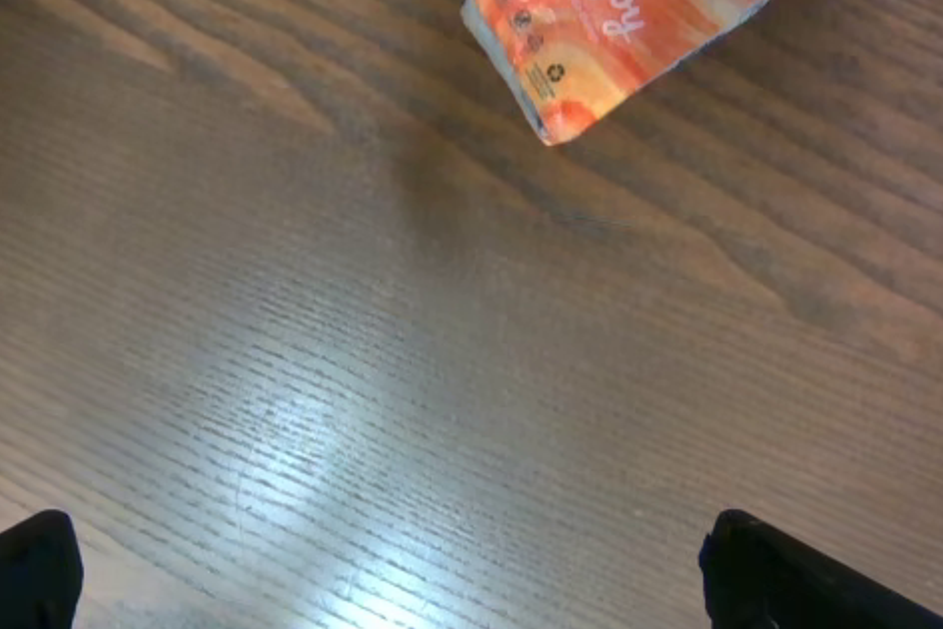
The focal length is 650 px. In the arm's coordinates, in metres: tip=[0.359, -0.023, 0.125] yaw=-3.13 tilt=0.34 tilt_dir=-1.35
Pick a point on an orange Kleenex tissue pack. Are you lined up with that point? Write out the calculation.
Orange Kleenex tissue pack: at (586, 26)
Going straight down, the gripper lands at: (410, 370)
Error right in the picture ≈ 0.048 m
Error up in the picture ≈ 0.104 m
Picture right, in the arm's axes = (cos(yaw), sin(yaw)) = (cos(-3.13), sin(-3.13)) = (-1.000, -0.012)
Picture up, in the arm's axes = (-sin(yaw), cos(yaw)) = (0.012, -1.000)
Move = error right * picture right + error up * picture up = 0.048 * (-1.000, -0.012) + 0.104 * (0.012, -1.000) = (-0.047, -0.105) m
New position = tip + move = (0.359, -0.023) + (-0.047, -0.105) = (0.312, -0.128) m
Length of the move = sqrt((-0.047)^2 + (-0.105)^2) = 0.115 m
Lined up (within 0.02 m)? 0.115 >= 0.02, so no
